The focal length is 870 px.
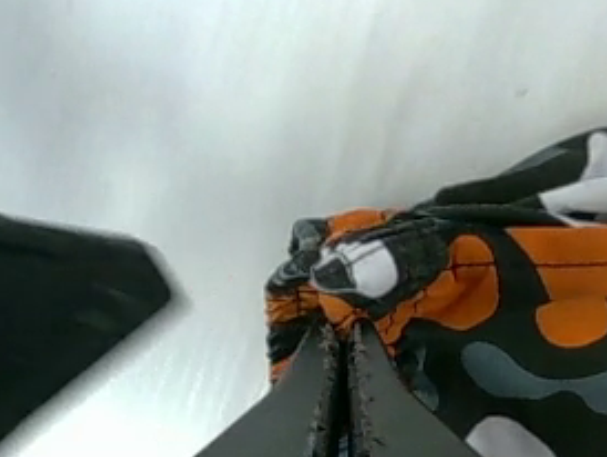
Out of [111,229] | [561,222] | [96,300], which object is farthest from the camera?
[111,229]

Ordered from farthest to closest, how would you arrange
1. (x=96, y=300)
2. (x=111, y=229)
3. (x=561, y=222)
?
1. (x=111, y=229)
2. (x=561, y=222)
3. (x=96, y=300)

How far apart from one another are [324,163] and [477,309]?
0.06 meters

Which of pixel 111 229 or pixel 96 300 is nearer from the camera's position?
pixel 96 300

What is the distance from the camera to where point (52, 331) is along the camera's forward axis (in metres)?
0.13

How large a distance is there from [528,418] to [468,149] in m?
0.07

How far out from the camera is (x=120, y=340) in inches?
5.50

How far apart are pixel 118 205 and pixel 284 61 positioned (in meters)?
0.06

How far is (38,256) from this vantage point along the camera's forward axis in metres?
0.13

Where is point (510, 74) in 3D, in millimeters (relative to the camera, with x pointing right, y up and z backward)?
(51, 39, -215)

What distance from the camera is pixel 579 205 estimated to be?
0.642ft

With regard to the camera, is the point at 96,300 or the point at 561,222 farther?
the point at 561,222

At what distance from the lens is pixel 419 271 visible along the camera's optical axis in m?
0.18

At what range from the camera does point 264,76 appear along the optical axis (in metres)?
0.24

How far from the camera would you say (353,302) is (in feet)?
0.54

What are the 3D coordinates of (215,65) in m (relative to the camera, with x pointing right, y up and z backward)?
(-0.025, 0.046, -0.246)

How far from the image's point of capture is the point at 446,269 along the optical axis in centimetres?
18.4

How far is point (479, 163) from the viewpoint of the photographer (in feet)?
0.70

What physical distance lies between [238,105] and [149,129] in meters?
0.03

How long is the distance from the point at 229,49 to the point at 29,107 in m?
0.07

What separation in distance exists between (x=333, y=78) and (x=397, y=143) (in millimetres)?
26

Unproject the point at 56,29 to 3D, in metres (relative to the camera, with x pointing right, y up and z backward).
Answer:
(-0.076, 0.060, -0.268)
